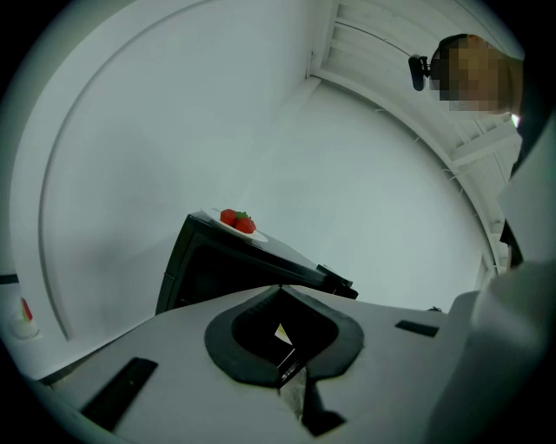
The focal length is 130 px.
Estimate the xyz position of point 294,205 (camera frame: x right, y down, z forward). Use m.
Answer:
(0.116, -0.114, 0.942)

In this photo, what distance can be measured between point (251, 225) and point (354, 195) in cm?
99.2

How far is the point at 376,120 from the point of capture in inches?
41.16

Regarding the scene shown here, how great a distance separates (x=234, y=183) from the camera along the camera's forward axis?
87.0cm

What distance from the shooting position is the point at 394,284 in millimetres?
895

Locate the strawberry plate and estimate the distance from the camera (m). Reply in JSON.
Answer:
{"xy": [236, 223], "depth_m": 0.234}

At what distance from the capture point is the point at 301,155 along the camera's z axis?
0.986 metres

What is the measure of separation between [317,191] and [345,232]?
1.256ft

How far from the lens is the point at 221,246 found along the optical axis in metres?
0.202

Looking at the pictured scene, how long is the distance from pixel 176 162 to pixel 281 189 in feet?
2.249

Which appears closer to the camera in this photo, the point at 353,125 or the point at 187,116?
the point at 187,116

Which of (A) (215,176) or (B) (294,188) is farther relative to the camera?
(B) (294,188)

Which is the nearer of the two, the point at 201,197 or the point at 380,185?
the point at 201,197

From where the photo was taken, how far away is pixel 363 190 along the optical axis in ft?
3.169

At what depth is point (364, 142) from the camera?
1.011m

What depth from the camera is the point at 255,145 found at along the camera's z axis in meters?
0.917

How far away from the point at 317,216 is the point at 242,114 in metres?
0.835

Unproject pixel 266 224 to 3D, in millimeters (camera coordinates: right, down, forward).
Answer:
(-91, 19, 938)
